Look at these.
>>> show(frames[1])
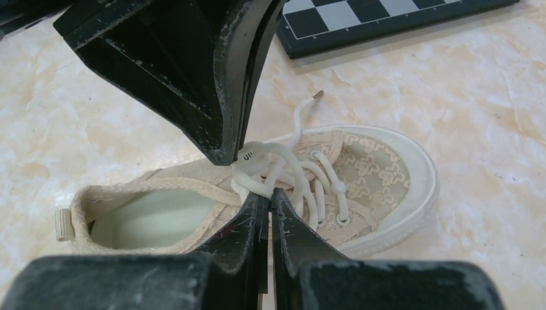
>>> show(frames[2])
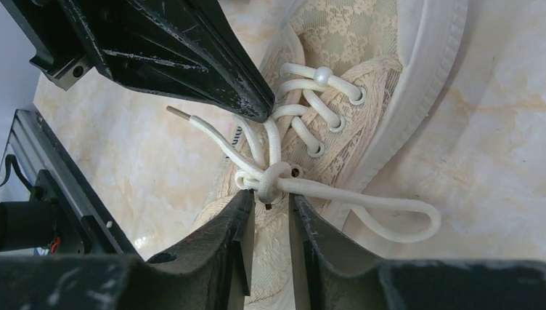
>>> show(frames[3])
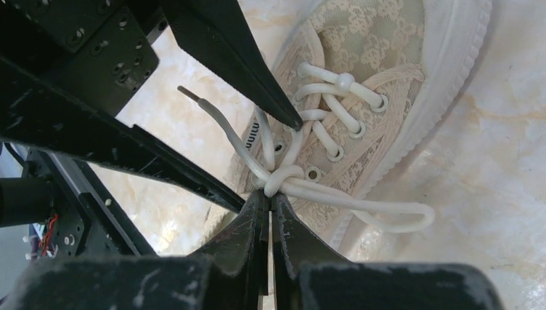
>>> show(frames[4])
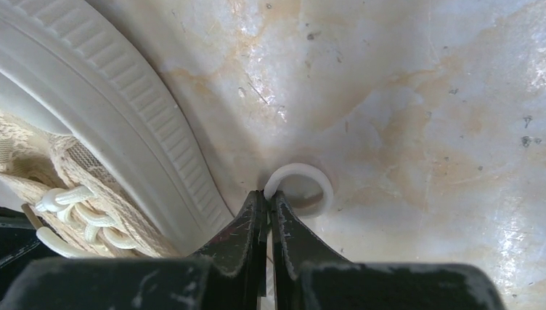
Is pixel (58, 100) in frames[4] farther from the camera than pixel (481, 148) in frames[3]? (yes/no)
no

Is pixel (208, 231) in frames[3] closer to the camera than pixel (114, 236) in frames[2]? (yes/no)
yes

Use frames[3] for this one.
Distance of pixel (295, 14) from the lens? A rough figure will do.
about 23 centimeters

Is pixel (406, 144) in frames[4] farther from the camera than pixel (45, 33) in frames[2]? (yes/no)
no

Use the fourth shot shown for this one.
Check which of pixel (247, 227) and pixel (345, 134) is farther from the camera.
pixel (345, 134)

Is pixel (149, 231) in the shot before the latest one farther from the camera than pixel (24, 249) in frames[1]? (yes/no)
yes

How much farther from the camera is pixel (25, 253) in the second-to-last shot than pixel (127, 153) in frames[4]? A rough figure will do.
38 centimeters

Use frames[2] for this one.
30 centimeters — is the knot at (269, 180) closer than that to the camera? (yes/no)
yes

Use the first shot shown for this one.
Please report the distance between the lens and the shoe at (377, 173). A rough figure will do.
about 22 centimeters

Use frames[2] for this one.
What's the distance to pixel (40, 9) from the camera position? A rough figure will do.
about 13 centimeters

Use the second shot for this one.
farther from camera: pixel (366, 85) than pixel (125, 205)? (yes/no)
no

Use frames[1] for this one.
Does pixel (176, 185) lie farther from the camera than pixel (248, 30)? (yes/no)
yes

